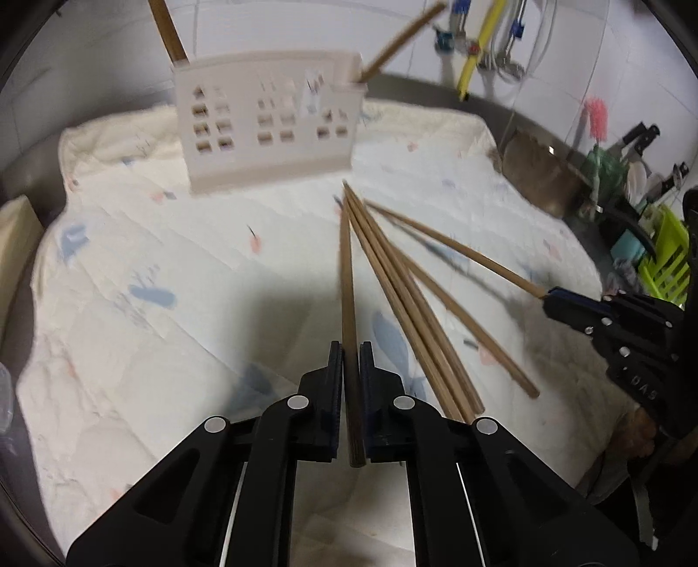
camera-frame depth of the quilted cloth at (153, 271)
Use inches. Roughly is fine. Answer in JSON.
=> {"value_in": 7}
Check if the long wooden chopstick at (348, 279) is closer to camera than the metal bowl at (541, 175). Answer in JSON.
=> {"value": true}
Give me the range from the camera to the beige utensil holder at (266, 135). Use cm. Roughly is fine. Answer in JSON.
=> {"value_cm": 22}
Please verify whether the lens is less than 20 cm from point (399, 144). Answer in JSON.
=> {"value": false}
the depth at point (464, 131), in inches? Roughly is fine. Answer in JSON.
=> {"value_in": 17}
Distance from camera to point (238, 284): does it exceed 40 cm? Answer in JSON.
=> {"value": false}
